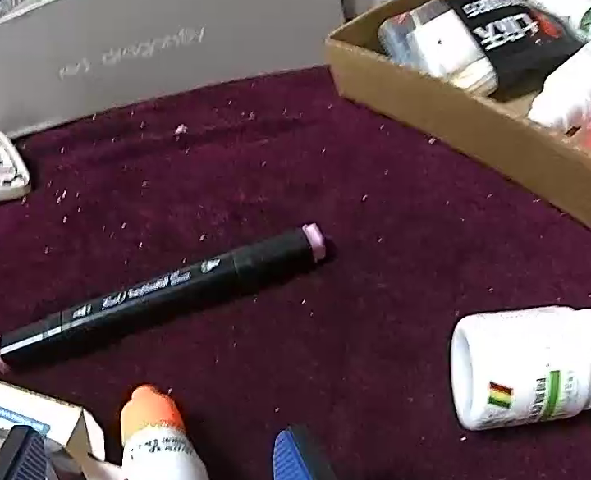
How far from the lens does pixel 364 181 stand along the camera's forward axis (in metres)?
0.238

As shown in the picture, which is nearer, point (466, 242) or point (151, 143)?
point (466, 242)

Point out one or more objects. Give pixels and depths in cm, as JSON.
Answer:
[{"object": "white pill bottle", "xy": [542, 368], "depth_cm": 12.5}, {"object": "orange cap", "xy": [153, 412], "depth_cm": 14.7}, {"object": "cardboard box", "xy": [510, 133], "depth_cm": 20.3}]

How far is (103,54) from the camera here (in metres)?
0.311

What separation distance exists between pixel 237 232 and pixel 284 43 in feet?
0.503

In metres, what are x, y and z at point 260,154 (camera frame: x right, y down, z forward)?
(-0.017, -0.046, 0.269)

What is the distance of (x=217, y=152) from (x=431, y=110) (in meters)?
0.119

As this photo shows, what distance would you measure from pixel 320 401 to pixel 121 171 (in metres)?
0.191

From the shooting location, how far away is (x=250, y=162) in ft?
0.868

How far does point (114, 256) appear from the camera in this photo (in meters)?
0.232

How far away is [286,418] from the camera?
0.159 metres

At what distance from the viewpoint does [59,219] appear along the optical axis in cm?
26.5

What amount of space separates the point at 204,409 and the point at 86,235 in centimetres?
12.9

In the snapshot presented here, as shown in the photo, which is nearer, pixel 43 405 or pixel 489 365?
pixel 489 365

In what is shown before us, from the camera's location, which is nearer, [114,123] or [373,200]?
[373,200]

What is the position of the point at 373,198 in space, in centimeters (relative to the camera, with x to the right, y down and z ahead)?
(3.6, -1.9, 22.9)

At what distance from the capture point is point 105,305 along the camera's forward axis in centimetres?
18.8

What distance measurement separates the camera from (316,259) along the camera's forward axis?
203 mm
